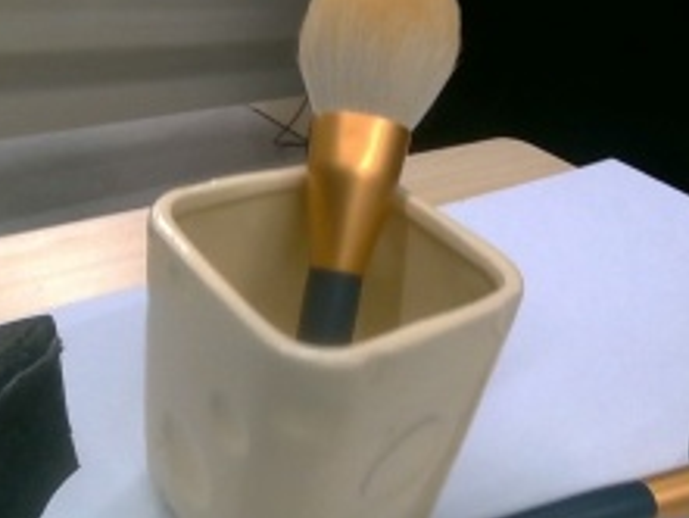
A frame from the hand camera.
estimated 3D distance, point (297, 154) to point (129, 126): 49.4cm.
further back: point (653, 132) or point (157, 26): Point (157, 26).
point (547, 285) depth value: 39.7cm.
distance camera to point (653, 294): 41.1cm.
